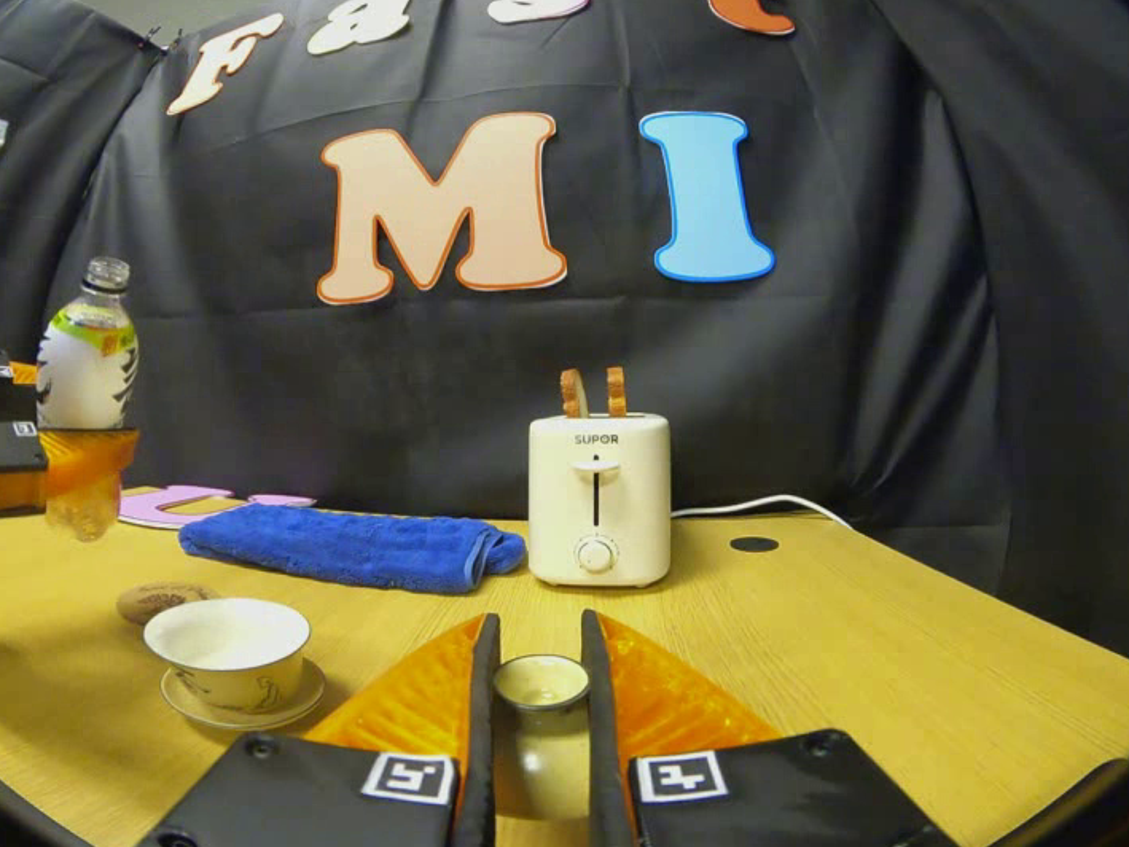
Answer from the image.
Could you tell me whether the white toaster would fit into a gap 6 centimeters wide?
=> no
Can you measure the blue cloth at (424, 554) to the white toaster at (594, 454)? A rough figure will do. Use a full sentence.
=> Taking depth into account, the blue cloth at (424, 554) and the white toaster at (594, 454) are 20 centimeters apart.
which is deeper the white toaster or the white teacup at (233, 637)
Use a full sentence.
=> Between the white toaster and the white teacup at (233, 637), the object deeper in the scene is the white toaster.
